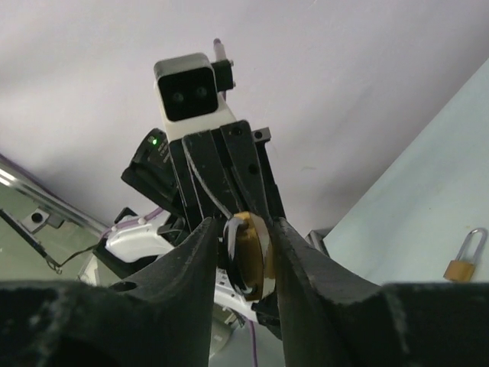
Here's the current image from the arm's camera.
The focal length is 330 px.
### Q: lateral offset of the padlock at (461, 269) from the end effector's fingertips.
27.3 cm right

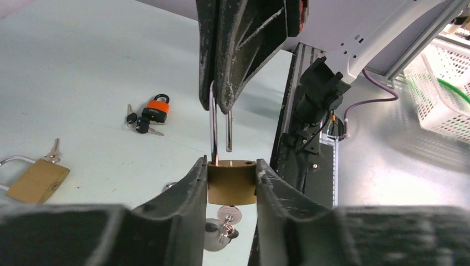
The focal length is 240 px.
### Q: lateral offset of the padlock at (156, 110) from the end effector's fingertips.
15.7 cm left

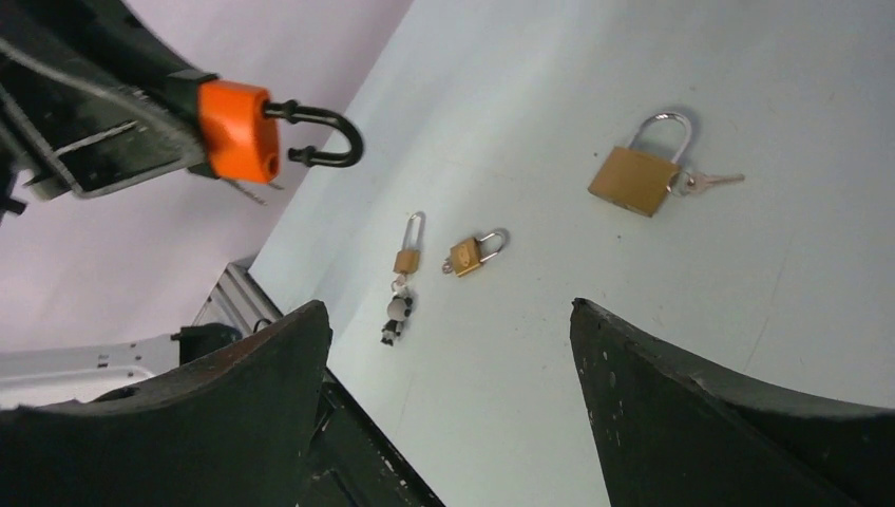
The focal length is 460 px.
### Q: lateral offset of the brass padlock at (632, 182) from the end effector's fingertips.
16.3 cm right

